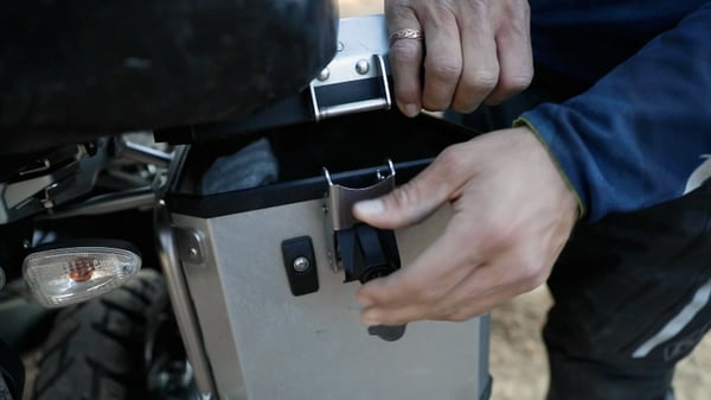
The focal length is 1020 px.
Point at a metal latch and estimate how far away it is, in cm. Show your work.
Location: (362, 239)
Endpoints: (326, 170), (385, 338)
Apparent size = sqrt((385 - 326)^2 + (338 - 170)^2) = 178 px
Physical size ≈ 11.3 cm
Distance = focal length * physical size / apparent size = 1020 * 11.3 / 178 = 64.8 cm
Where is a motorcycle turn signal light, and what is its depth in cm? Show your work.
Location: (78, 270)
Endpoints: (25, 279), (140, 259)
Apparent size = sqrt((140 - 25)^2 + (279 - 259)^2) = 117 px
Physical size ≈ 7.5 cm
Distance = focal length * physical size / apparent size = 1020 * 7.5 / 117 = 65.4 cm
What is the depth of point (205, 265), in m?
0.665
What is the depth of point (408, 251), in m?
0.691
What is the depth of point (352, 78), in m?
0.656
